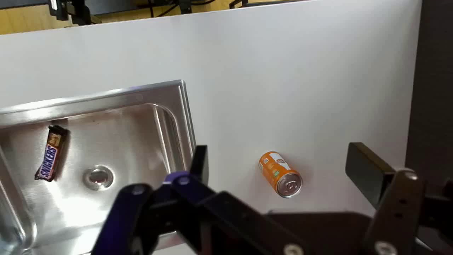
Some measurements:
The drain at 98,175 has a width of 6.8cm.
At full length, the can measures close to 10.9cm.
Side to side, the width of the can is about 5.1cm.
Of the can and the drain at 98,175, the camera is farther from the drain.
